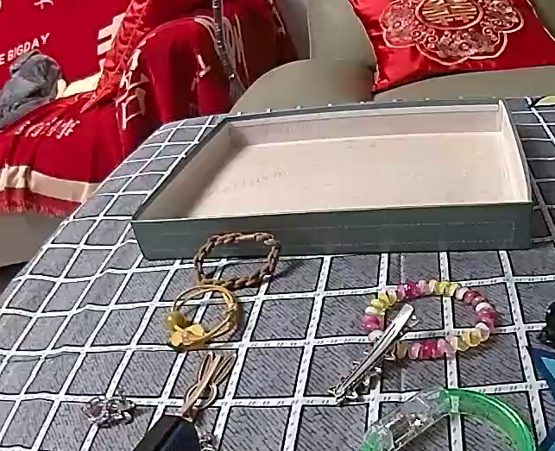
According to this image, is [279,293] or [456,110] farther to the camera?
[456,110]

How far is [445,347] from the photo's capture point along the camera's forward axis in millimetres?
258

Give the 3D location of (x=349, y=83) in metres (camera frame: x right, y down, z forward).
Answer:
(0.131, -0.280, 1.015)

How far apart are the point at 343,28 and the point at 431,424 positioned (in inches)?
48.07

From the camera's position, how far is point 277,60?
163.1cm

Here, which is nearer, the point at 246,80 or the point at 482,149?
the point at 482,149

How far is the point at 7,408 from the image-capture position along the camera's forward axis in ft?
1.021

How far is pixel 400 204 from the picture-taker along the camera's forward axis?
1.312ft

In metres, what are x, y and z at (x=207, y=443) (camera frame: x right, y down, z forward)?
(-0.039, 0.107, 0.250)

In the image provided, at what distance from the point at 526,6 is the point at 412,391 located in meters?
1.105

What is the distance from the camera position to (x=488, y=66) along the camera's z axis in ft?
3.114

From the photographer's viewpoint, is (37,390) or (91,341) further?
(91,341)

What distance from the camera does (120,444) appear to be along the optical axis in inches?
10.30

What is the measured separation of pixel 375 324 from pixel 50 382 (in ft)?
0.708

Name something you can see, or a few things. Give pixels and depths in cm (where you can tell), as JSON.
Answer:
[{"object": "empty grey-green tray", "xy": [332, 228], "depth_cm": 35.2}, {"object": "pink beaded bracelet", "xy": [428, 322]}, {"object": "brown braided bracelet", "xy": [236, 256]}, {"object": "yellow bracelet", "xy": [202, 317]}]

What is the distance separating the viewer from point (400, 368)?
0.262 meters

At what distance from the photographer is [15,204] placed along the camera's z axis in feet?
4.066

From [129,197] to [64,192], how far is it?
0.788 meters
